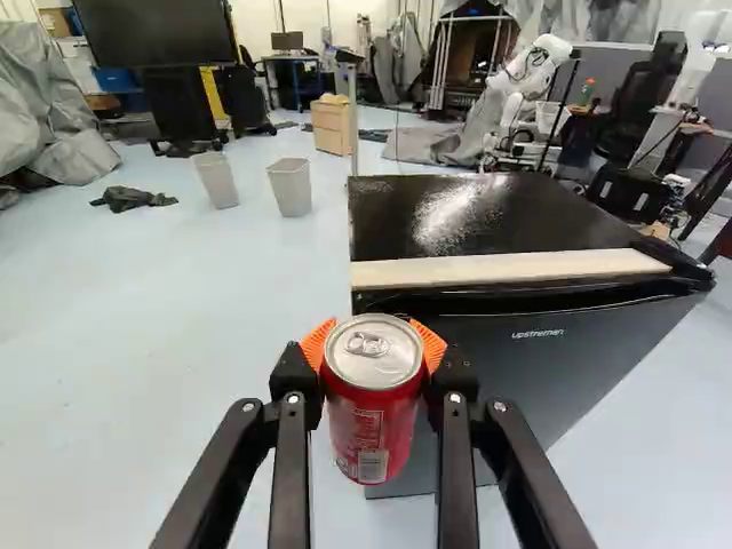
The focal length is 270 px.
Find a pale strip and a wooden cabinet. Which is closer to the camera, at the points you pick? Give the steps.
Pale strip: pixel (503, 269), depth: about 35.8 cm
Wooden cabinet: pixel (333, 128), depth: about 335.2 cm
Comparison: 35.8 < 335.2
Closer to the camera: pale strip
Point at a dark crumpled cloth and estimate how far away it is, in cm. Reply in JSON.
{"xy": [135, 198], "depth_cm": 229.2}
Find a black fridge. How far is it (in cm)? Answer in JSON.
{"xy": [533, 372], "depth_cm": 42.0}
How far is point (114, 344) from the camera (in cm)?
121.1
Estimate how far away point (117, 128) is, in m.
4.526
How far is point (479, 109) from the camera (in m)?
2.823
